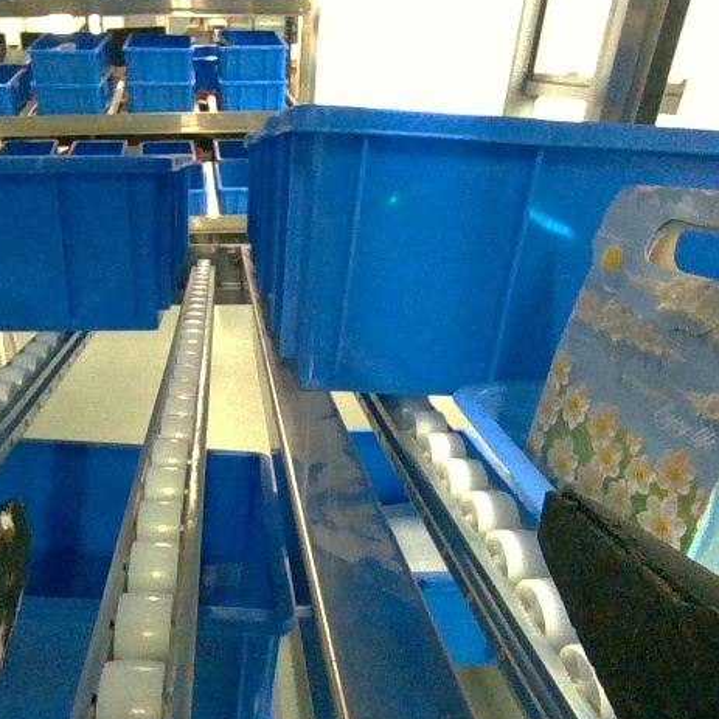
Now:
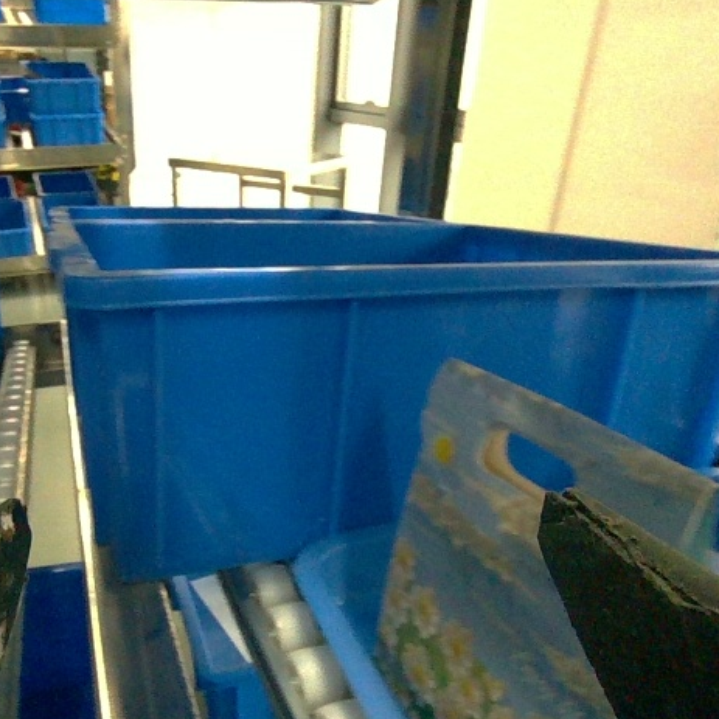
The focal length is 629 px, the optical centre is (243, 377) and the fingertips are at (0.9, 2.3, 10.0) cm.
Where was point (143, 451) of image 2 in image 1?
[336, 267]
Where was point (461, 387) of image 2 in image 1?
[637, 203]
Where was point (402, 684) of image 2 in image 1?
[545, 475]
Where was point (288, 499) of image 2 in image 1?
[457, 329]
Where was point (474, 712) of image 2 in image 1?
[611, 472]
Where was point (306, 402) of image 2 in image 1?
[483, 245]
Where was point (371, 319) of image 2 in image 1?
[554, 174]
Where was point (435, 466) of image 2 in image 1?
[602, 275]
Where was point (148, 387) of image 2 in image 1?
[351, 203]
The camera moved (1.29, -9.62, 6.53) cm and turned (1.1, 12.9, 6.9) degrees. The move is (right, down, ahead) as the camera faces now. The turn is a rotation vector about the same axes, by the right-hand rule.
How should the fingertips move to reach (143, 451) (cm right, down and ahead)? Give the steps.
Match in image 1: (336, 267)
Lens distortion: small
With the camera's turn undone = (336, 267) rotated by (-1.1, -12.9, -6.9) degrees = (181, 278)
Parallax in y = 278 - 451 = -173 px
Pixels from centre = 278 - 377 = -99 px
Depth = (focal length * move down - pixels from centre * move ahead) / parallax = (629 * (-9.62) - (-99) * 6.53) / (-173) = (-6050.98 - (-646.47)) / (-173) = -5404.51 / (-173) = 31.2 cm
Right of the camera = (x - centre x) * depth / focal length = (143 - 243) * 31.2 / 629 = -5.0 cm
Down from the camera = (y - centre y) * depth / focal length = (451 - 377) * 31.2 / 629 = 3.7 cm
From the fingertips = (right, down, depth) - fingertips = (-5.0, 3.7, 31.2) - (0.9, 2.3, 10.0) = (-5.9, 1.4, 21.2) cm
Is that point where the fingertips would close? no
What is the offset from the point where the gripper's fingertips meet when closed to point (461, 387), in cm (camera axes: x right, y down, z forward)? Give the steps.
Match in image 1: (637, 203)
Lens distortion: small
With the camera's turn undone = (637, 203) rotated by (-1.1, -12.9, -6.9) degrees = (441, 199)
Parallax in y = 199 - 387 = -188 px
Pixels from centre = 199 - 377 = -178 px
Depth = (focal length * move down - pixels from centre * move ahead) / parallax = (629 * (-9.62) - (-178) * 6.53) / (-188) = (-6050.98 - (-1162.34)) / (-188) = -4888.64 / (-188) = 26.0 cm
Right of the camera = (x - centre x) * depth / focal length = (461 - 243) * 26.0 / 629 = 9.0 cm
Down from the camera = (y - centre y) * depth / focal length = (387 - 377) * 26.0 / 629 = 0.4 cm
From the fingertips = (right, down, depth) - fingertips = (9.0, 0.4, 26.0) - (0.9, 2.3, 10.0) = (8.1, -1.9, 16.0) cm
Is that point where the fingertips would close? no
